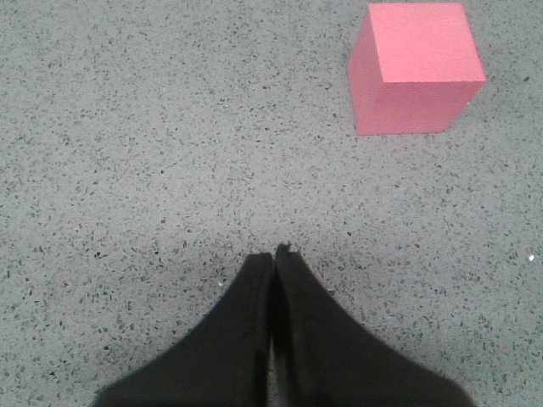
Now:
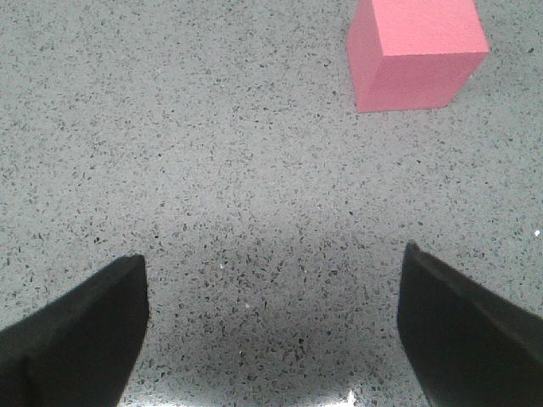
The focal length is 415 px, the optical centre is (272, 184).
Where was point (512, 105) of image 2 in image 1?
[507, 132]
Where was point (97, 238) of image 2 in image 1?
[98, 253]
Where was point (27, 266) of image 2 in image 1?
[27, 279]
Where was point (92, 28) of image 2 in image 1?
[100, 46]
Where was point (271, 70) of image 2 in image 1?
[274, 92]
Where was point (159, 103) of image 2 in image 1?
[164, 121]
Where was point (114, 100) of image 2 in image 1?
[119, 117]
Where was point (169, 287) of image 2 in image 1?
[167, 303]
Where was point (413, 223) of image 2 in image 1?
[410, 245]
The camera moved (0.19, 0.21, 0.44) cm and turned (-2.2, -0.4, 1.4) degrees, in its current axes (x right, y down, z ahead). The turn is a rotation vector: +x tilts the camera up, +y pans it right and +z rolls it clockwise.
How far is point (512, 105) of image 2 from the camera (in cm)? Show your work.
Same point in image 1: (507, 132)
Lens distortion: small
Corrected for the turn = (507, 132) rotated by (2.2, 0.4, -1.4) degrees = (511, 110)
Disparity in y = 110 - 105 = 5 px, too small to triangulate
Depth ≈ 28.1 cm
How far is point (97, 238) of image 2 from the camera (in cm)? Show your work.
Same point in image 1: (98, 253)
Lens distortion: small
Corrected for the turn = (98, 253) rotated by (2.2, 0.4, -1.4) degrees = (104, 241)
Disparity in x = 104 - 97 = 7 px, too small to triangulate
Depth ≈ 23.9 cm
